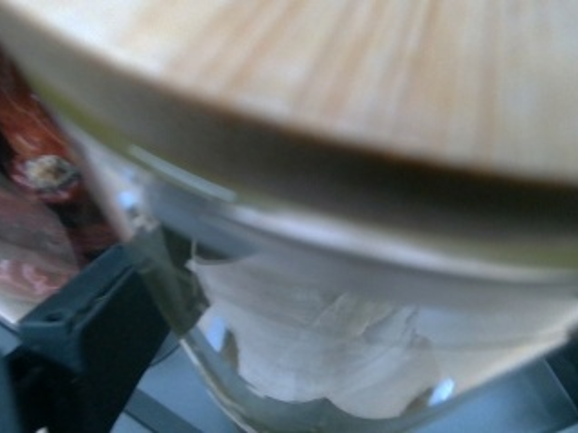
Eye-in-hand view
Compute the depth of the spot at x=176, y=401 in camera coordinates.

5.8 in

Find the depth of the spot at x=44, y=222.

3.7 in

Give me the range from the camera to the spot at x=24, y=121.

3.7 in

How far is the spot at x=531, y=408 from where the picture was taken?

6.0 in

ok so the spot at x=481, y=406 and the spot at x=29, y=211, which one is further away from the camera in this shot

the spot at x=481, y=406

How much distance separates the camera from the spot at x=17, y=251?

3.9 in

I need the actual distance from the spot at x=531, y=408 to the spot at x=29, y=211, not the on-screen one.

7.3 in

